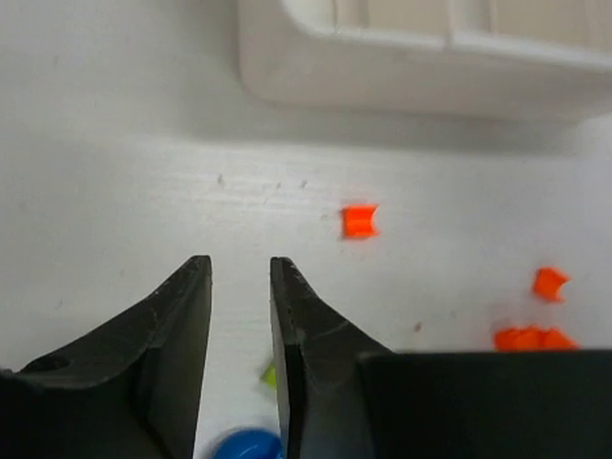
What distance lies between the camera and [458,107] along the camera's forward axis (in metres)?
0.28

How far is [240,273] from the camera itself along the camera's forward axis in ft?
0.82

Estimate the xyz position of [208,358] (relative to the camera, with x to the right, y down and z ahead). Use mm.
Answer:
(-46, 60, 241)

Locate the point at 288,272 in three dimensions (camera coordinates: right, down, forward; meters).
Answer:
(-0.005, 0.010, 0.130)

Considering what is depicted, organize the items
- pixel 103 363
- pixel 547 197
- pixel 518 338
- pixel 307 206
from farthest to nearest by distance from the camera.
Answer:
1. pixel 547 197
2. pixel 518 338
3. pixel 307 206
4. pixel 103 363

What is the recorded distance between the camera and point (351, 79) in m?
0.23

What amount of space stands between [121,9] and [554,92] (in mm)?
216

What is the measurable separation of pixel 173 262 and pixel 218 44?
11.2cm

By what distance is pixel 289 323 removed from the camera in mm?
96

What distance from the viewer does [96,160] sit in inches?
9.05

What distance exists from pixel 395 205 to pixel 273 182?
0.234ft

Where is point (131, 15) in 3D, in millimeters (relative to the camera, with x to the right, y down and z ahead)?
(-85, -104, 242)

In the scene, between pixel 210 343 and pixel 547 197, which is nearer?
pixel 210 343

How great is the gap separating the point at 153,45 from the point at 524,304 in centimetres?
25.3

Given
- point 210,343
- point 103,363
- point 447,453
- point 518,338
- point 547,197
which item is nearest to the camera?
point 447,453

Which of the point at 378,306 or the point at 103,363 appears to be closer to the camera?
the point at 103,363

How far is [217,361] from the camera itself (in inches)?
9.56

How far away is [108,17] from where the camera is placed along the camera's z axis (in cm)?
23.8

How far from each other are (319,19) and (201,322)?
20.1 cm

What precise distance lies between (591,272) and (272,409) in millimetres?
223

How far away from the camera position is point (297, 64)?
0.679 ft

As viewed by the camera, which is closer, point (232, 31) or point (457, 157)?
point (232, 31)

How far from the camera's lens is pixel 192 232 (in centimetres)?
24.4
